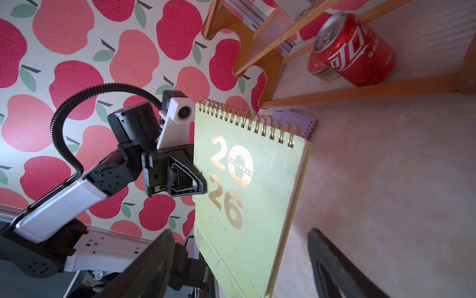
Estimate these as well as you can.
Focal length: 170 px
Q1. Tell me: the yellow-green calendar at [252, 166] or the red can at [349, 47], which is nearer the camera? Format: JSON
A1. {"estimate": "yellow-green calendar"}

